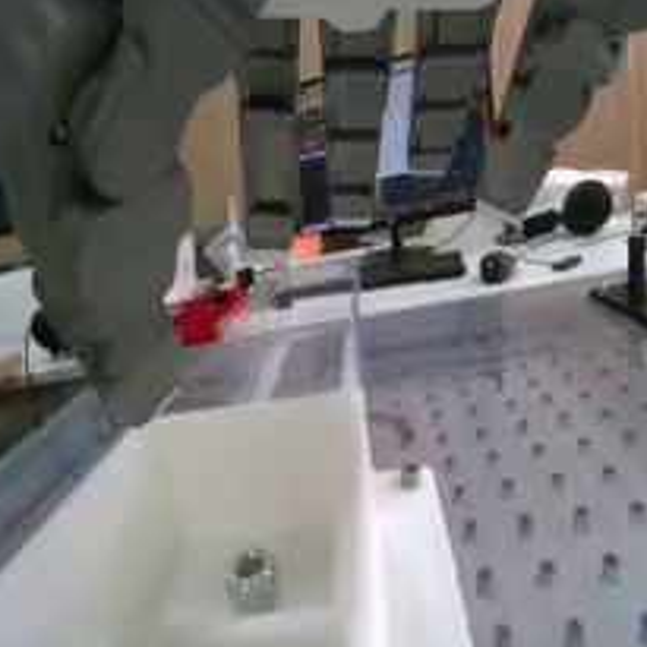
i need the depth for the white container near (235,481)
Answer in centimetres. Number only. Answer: 20.7
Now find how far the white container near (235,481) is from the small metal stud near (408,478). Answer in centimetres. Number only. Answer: 8.6
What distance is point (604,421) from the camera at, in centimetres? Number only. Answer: 25.0
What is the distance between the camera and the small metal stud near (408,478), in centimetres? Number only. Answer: 21.8
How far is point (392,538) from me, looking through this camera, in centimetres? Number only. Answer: 19.0
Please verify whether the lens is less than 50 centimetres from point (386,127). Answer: nope
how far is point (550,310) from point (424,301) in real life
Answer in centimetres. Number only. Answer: 37.9
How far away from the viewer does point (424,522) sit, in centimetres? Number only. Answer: 19.5
